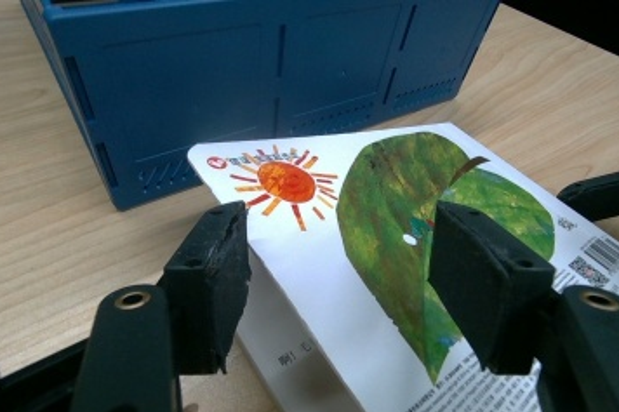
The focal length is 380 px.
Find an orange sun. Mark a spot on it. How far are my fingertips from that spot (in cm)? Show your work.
Where the fingertips would meet: at (338, 230), depth: about 11.2 cm
Orange sun: at (289, 185), depth: about 15.4 cm
Ahead = object depth - fingertip depth = 15.4 - 11.2 = 4.2 cm
Right of the fingertips: about -1.6 cm
Down from the fingertips: about -1.6 cm
Distance = sqrt(ahead^2 + right^2 + down^2) = sqrt(4.2^2 + (-1.6)^2 + (-1.6)^2) = 4.8 cm
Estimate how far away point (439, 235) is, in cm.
9.5
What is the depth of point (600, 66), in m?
0.376
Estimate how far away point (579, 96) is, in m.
0.323
